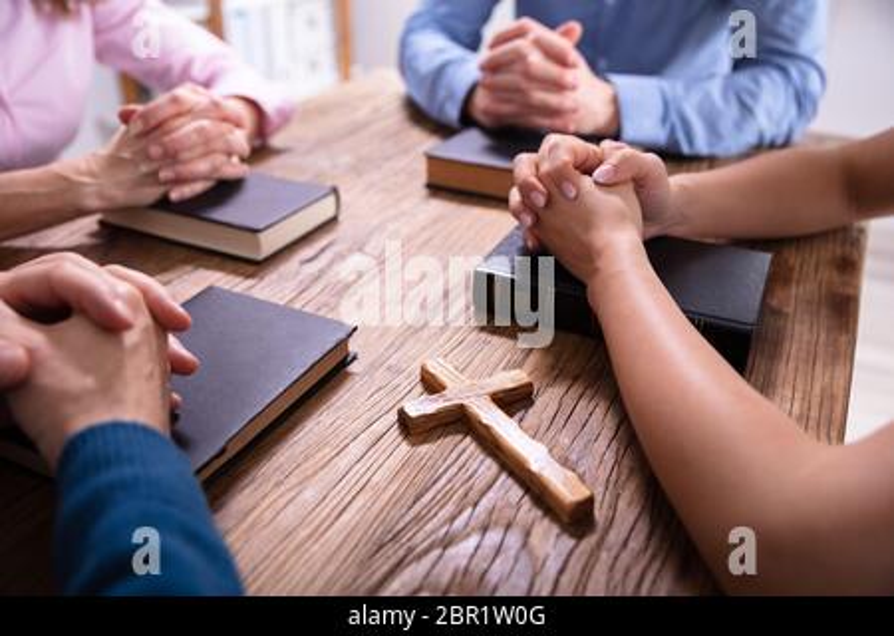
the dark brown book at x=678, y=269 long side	8.3 inches
